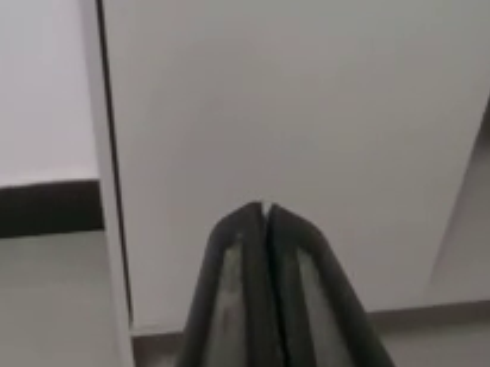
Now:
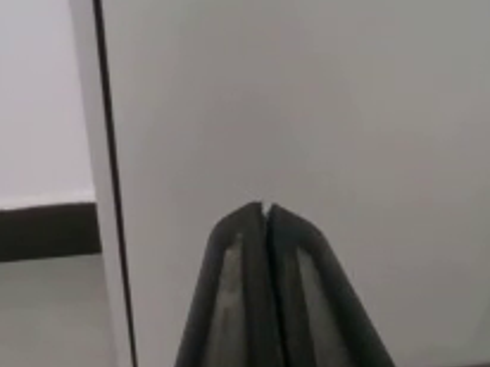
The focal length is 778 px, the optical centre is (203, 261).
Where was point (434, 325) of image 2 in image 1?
[395, 262]
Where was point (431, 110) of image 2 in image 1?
[376, 52]
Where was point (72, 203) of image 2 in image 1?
[78, 180]
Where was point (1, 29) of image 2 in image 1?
[12, 16]
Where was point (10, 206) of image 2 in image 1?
[18, 181]
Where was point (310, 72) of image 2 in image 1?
[272, 16]
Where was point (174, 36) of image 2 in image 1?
out of view
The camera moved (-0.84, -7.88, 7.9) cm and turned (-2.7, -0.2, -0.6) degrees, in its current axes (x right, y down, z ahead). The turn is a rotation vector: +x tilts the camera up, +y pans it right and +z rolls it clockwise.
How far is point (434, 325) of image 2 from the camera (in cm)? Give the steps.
Same point in image 1: (395, 262)
Lens distortion: small
Without the rotation = (395, 262) rotated by (2.7, 0.2, 0.6) degrees = (398, 227)
Shift in y = 227 - 325 = -98 px
Pixels from centre = 227 - 261 = -34 px
Depth = (focal length × move down - pixels from centre × move ahead) / shift = (778 × (-7.88) - (-34) × 7.9) / (-98) = (-6130.64 - (-268.6)) / (-98) = -5862.04 / (-98) = 59.8 cm
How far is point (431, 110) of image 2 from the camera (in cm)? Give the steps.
Same point in image 1: (376, 52)
Lens distortion: small
Without the rotation = (376, 52) rotated by (2.7, 0.2, 0.6) degrees = (384, 14)
Shift in y = 14 - 110 = -96 px
Pixels from centre = 14 - 261 = -247 px
Depth = (focal length × move down - pixels from centre × move ahead) / shift = (778 × (-7.88) - (-247) × 7.9) / (-96) = (-6130.64 - (-1951.3)) / (-96) = -4179.34 / (-96) = 43.5 cm
